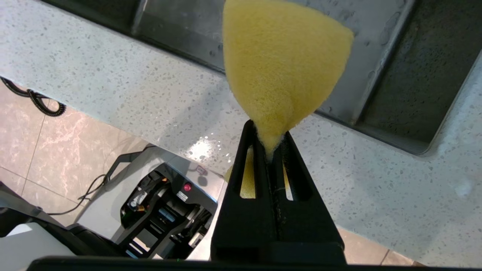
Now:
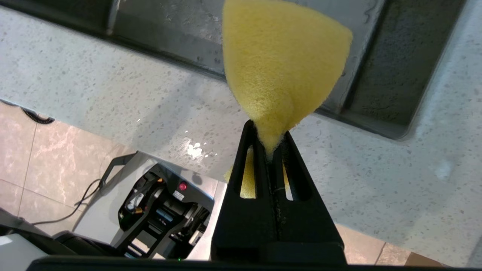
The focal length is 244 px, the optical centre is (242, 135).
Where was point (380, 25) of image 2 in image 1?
[399, 42]
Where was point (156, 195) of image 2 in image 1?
[159, 195]
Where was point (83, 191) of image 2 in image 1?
[85, 185]
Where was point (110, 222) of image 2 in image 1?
[112, 219]
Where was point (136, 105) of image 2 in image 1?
[167, 105]
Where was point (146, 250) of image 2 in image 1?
[147, 248]
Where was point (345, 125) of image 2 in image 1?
[370, 138]
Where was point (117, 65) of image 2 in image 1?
[151, 66]
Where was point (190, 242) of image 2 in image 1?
[190, 244]
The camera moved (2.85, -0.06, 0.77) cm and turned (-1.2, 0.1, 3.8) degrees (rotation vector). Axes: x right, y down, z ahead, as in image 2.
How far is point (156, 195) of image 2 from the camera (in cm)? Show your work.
Same point in image 1: (159, 195)
Lens distortion: small
Without the rotation = (159, 195) rotated by (1.2, -0.1, -3.8) degrees = (163, 195)
Disparity in x = 163 - 156 = 7 px, too small to triangulate
Estimated depth ≈ 100.2 cm
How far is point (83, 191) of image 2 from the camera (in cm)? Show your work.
Same point in image 1: (85, 185)
Lens distortion: small
Without the rotation = (85, 185) rotated by (1.2, -0.1, -3.8) degrees = (89, 190)
Disparity in x = 89 - 83 = 6 px, too small to triangulate
Estimated depth ≈ 130.1 cm
